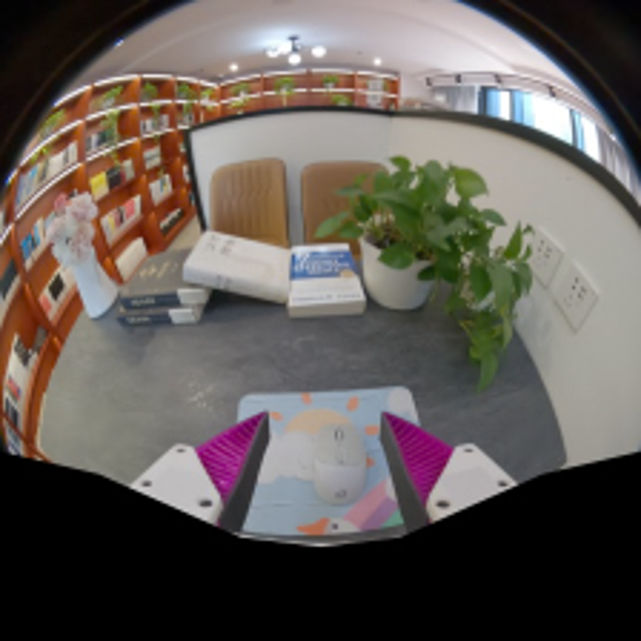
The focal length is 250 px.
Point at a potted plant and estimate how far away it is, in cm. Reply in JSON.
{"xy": [410, 230], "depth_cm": 26.7}
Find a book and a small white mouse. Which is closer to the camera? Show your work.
Book: at (324, 281), depth ≈ 48.6 cm
Small white mouse: at (339, 453), depth ≈ 25.8 cm
Comparison: 25.8 < 48.6
Answer: small white mouse
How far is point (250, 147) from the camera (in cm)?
106.5
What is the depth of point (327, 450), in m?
0.264
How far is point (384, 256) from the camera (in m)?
0.313
